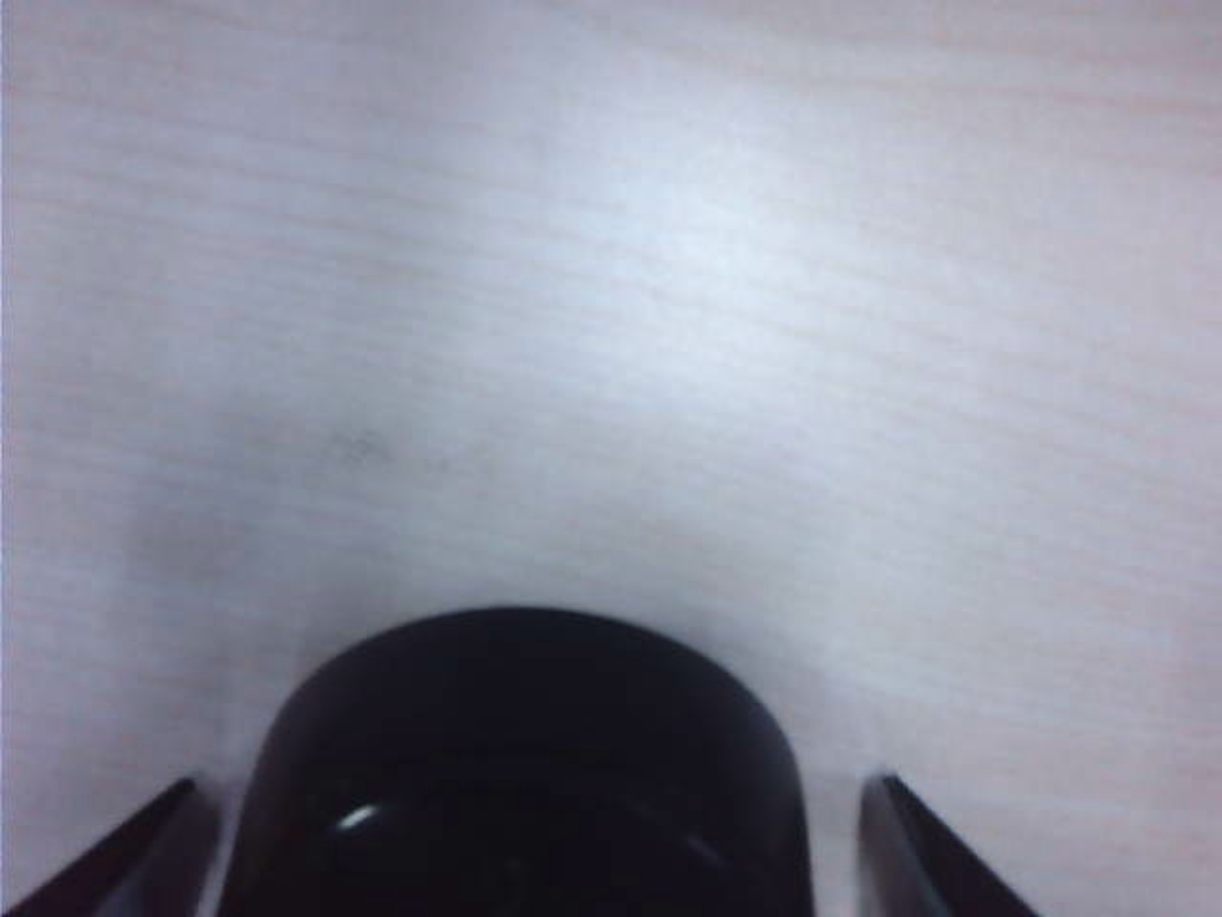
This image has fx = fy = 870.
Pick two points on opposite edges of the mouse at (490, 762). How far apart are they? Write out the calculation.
Real size ≈ 5.4 cm
Endpoints: (258, 762), (793, 762)
Size in the image = 793 - 258 = 535 px
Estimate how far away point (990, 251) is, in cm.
9.9
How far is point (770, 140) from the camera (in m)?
0.099
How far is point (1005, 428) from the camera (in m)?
0.100
